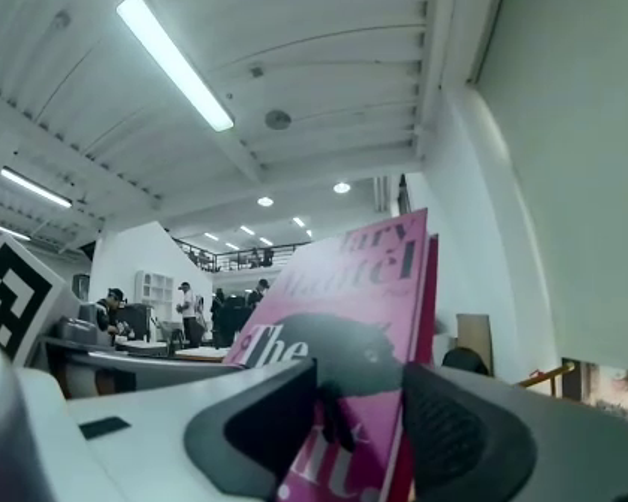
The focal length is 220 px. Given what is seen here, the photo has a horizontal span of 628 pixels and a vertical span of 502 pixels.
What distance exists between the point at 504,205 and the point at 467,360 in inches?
33.05

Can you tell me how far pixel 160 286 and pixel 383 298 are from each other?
5.47m

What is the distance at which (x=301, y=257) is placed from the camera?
0.631 ft

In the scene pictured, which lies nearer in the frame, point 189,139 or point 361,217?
point 189,139

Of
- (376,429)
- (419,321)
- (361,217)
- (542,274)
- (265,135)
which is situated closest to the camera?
(376,429)

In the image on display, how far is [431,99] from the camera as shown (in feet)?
4.92

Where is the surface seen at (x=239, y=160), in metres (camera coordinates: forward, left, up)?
(2.350, 0.817, 0.962)

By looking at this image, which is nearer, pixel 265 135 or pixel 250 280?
pixel 265 135

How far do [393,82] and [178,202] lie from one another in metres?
3.15

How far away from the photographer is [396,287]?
115 mm

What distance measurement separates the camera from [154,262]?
437.1cm

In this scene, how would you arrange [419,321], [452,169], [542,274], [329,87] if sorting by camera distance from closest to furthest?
[419,321] < [542,274] < [452,169] < [329,87]

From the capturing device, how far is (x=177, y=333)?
3.39 metres

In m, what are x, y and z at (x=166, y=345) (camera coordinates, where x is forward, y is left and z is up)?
(2.888, 2.125, -1.304)

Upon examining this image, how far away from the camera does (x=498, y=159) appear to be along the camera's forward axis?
97.2 cm

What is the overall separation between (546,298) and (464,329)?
84.7 cm

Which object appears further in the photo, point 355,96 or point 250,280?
point 250,280

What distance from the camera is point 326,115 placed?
200.4cm

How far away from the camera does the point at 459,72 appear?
1136 mm

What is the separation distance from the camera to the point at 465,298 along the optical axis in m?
1.45

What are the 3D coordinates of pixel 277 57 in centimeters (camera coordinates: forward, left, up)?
(142.2, 34.0, 145.0)

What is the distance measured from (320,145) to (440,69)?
147.2 cm
